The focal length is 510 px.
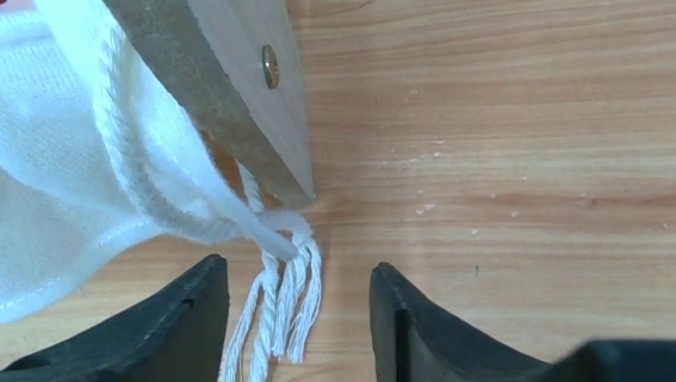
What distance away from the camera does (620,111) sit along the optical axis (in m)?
0.234

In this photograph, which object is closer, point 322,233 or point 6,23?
point 6,23

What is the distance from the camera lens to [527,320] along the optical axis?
21.8 centimetres

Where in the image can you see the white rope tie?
(277,294)

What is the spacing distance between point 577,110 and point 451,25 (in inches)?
2.75

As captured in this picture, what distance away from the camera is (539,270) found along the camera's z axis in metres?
0.222

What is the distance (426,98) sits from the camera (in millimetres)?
241

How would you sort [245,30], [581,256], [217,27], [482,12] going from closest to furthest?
[217,27], [245,30], [581,256], [482,12]

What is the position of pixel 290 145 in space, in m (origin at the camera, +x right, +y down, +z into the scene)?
(-0.016, -0.015, 0.174)

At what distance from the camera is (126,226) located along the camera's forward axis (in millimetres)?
152

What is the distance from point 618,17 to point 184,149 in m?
0.219

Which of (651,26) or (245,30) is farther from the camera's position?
(651,26)

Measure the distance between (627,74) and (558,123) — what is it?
0.039 m

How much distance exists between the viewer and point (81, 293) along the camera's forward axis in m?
0.233

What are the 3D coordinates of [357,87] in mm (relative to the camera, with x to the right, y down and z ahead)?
(9, -49, 244)

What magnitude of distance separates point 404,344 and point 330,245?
14.3 centimetres

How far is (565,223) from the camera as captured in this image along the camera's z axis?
0.739ft

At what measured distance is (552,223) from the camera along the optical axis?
0.740ft
